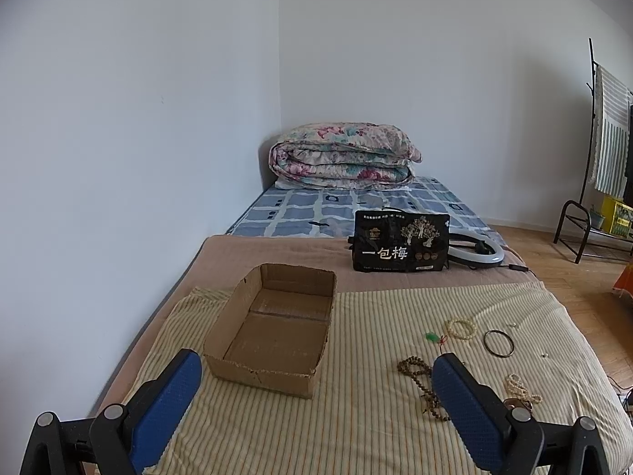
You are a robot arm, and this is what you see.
Q1. Would you mind estimating how wide the cardboard box near (268, 336) is (cm)?
A1. Approximately 18.7 cm

Q2. Give me the depth of the striped blanket near (352, 462). In cm, please.
A2. Approximately 29.2 cm

